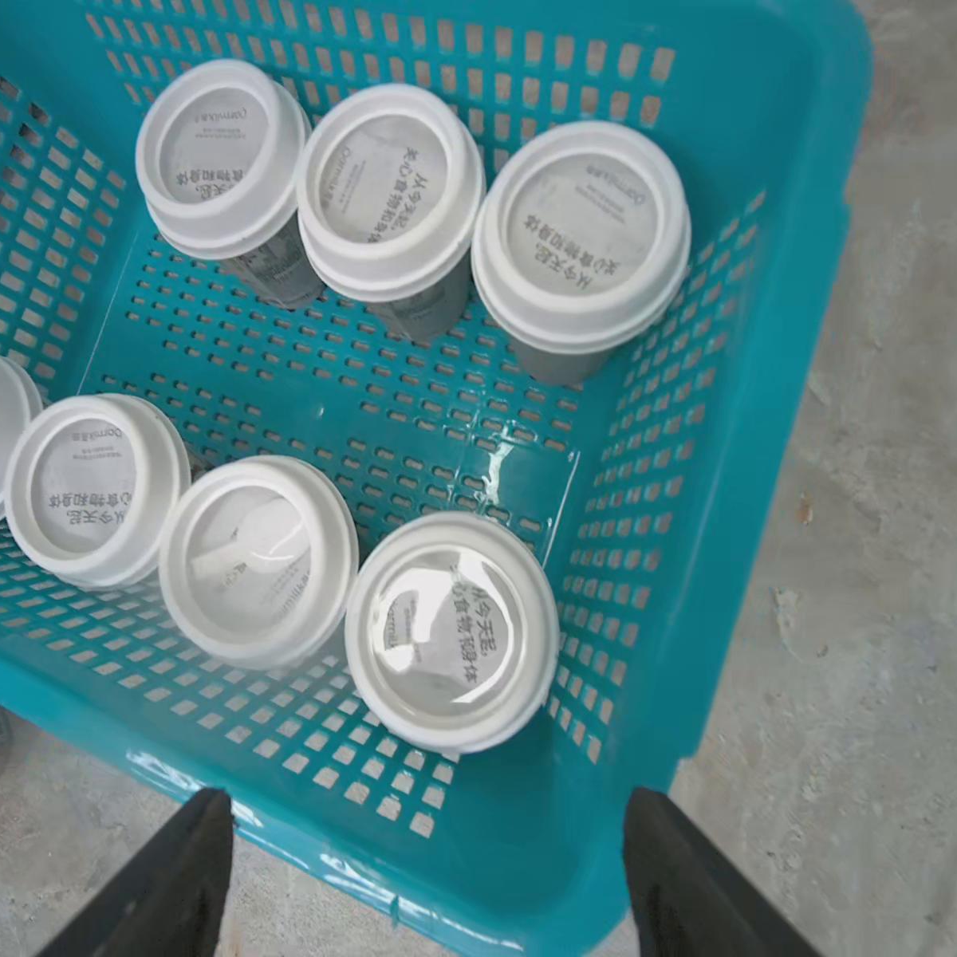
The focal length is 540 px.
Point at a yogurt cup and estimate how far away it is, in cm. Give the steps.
Location: (580, 250)
Edge pixels: (510, 160), (648, 325)
Apparent size = sqrt((648 - 510)^2 + (325 - 160)^2) = 215 px
Actual size: about 7.1 cm
Distance from the camera = focal length * actual size / apparent size = 540 * 7.1 / 215 = 17.8 cm
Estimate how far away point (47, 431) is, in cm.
21.2
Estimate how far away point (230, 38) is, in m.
0.22
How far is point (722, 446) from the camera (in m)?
0.14
